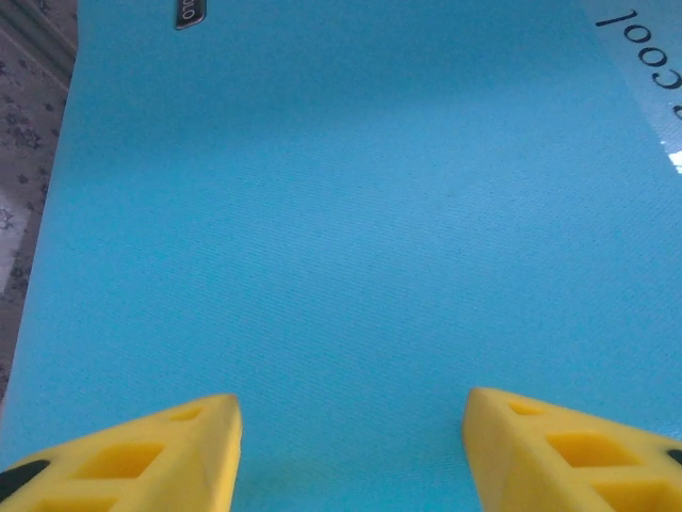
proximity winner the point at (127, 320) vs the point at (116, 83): the point at (127, 320)
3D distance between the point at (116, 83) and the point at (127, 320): 111 millimetres
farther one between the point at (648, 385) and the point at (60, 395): the point at (60, 395)
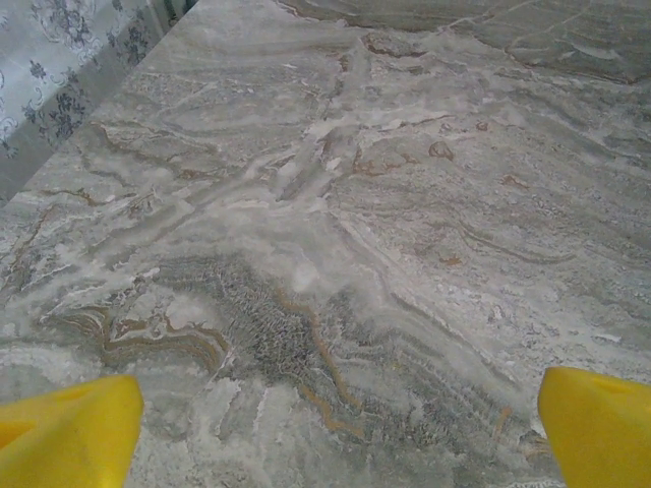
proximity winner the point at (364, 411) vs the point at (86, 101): the point at (364, 411)
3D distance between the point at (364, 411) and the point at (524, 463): 55 millimetres
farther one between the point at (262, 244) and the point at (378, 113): the point at (378, 113)
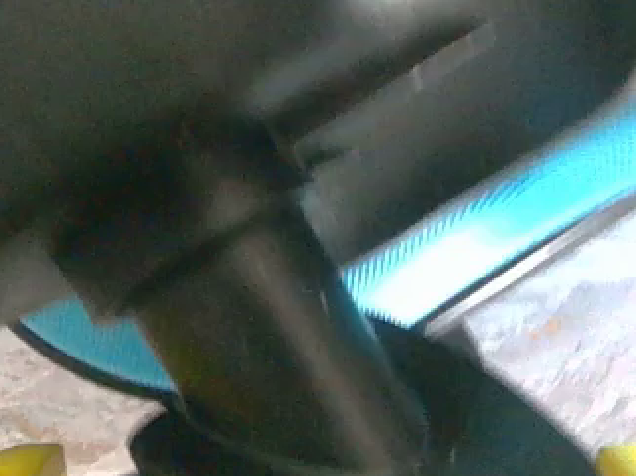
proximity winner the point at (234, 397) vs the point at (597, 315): the point at (234, 397)
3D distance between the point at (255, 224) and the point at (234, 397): 15 millimetres
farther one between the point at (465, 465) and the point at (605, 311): the point at (605, 311)
